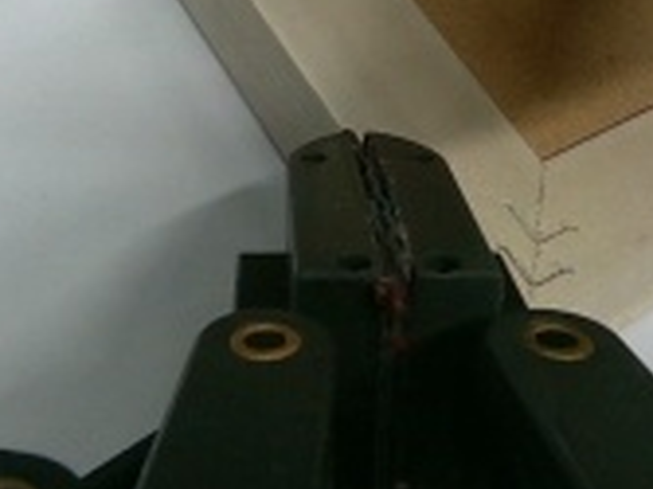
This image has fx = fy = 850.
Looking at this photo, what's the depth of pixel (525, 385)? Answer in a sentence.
Its depth is about 6.9cm.
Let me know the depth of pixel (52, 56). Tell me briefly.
Depth: 12.8cm.
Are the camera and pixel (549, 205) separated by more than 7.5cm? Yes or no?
Yes.
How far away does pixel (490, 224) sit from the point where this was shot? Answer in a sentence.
Its depth is about 10.6cm.
